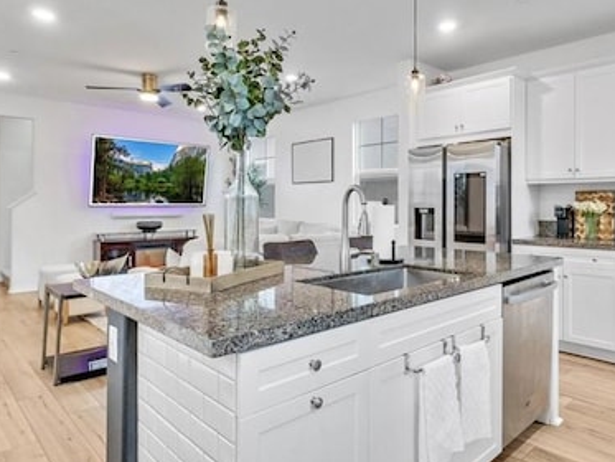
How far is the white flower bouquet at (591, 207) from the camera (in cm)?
384.2
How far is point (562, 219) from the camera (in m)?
4.055
